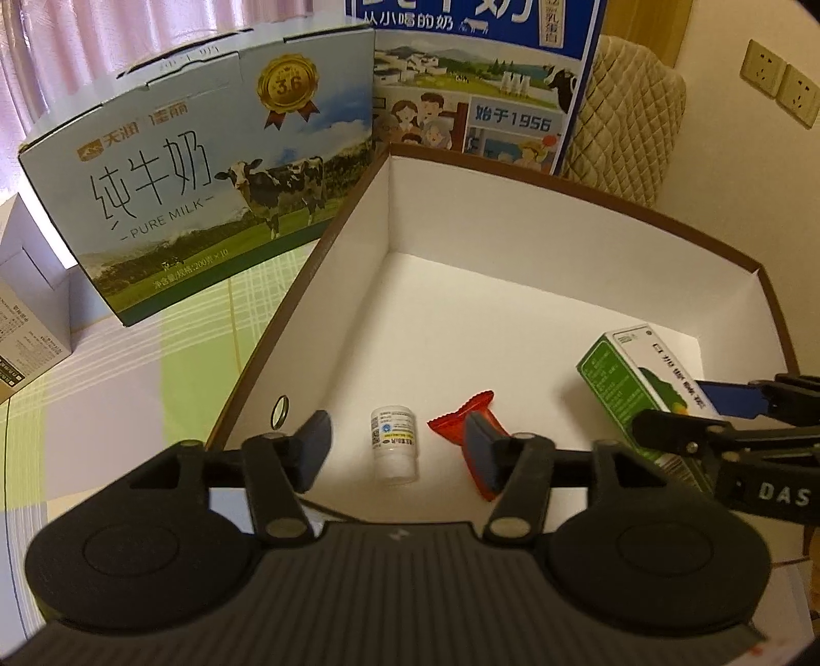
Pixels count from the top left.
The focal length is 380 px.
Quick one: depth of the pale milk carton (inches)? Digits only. 9.5
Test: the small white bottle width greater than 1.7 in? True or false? False
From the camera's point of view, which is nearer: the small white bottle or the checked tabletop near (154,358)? small white bottle
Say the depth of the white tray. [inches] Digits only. 12.9
